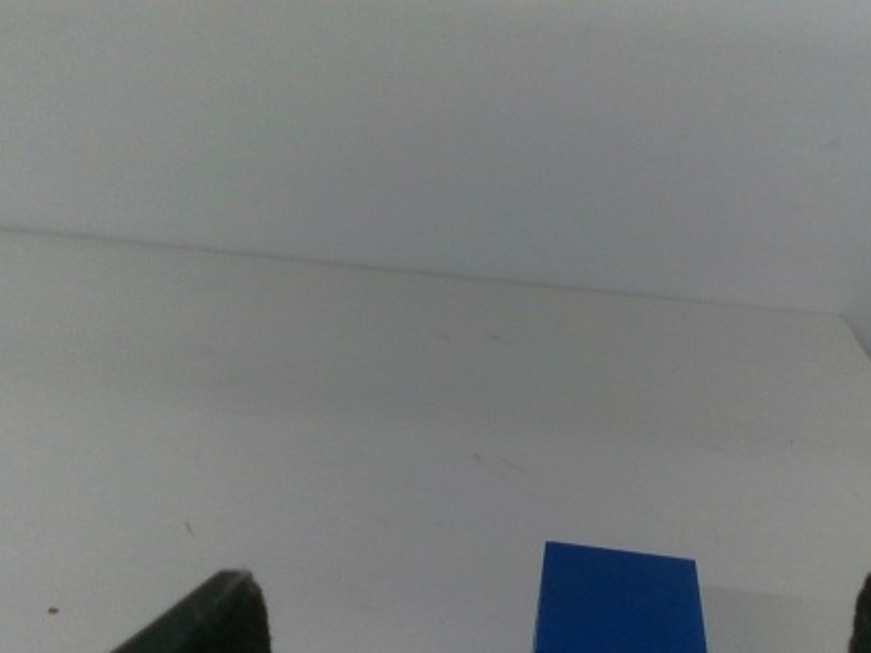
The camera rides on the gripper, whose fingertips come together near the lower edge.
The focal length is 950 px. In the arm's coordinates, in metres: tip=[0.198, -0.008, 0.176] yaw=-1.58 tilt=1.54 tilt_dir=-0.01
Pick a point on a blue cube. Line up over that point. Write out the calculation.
Blue cube: at (620, 647)
Where the gripper would land: below the image
Offset right in the image: about 0.030 m
Offset up in the image: about 0.121 m
Image right, in the arm's axes = (cos(yaw), sin(yaw)) = (cos(-1.58), sin(-1.58)) = (-0.009, -1.000)
Image up, in the arm's axes = (-sin(yaw), cos(yaw)) = (1.000, -0.009)
Move = offset right * image right + offset up * image up = 0.030 * (-0.009, -1.000) + 0.121 * (1.000, -0.009) = (0.121, -0.031) m
New position = tip + move = (0.198, -0.008) + (0.121, -0.031) = (0.319, -0.039) m
Distance to move = sqrt(0.121^2 + (-0.031)^2) = 0.125 m
Lined up before the move (within 0.02 m)? 0.125 >= 0.02, so no
